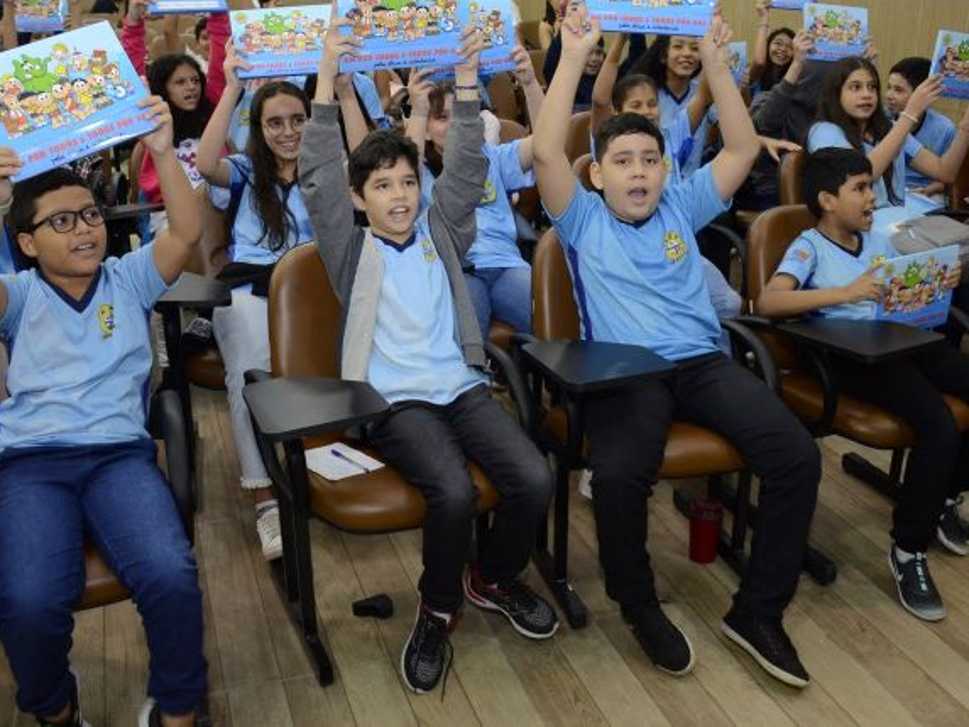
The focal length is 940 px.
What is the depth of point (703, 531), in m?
2.78
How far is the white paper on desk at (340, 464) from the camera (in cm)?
223.4
